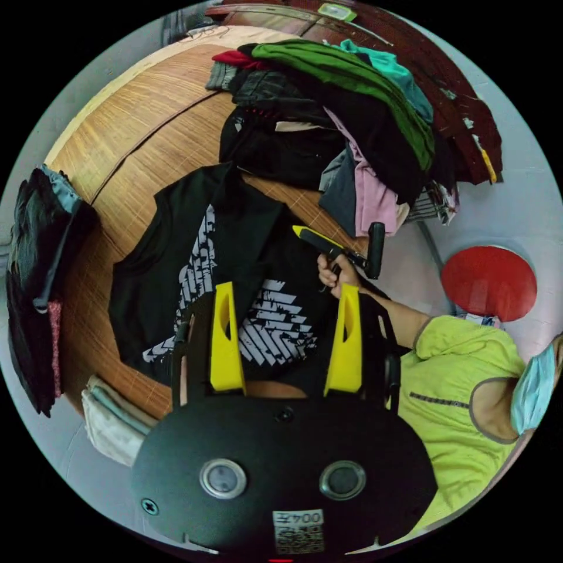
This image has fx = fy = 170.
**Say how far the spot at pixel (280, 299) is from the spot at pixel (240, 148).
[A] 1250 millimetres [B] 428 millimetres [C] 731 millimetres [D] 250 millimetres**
B

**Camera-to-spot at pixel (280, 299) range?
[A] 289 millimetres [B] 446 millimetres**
B

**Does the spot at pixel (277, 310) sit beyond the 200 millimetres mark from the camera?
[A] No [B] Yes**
B

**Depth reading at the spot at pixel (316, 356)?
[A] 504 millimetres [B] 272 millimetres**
A

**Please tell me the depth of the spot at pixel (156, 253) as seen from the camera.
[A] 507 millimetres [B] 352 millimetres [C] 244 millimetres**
B

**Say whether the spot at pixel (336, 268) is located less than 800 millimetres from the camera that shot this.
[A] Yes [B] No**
A

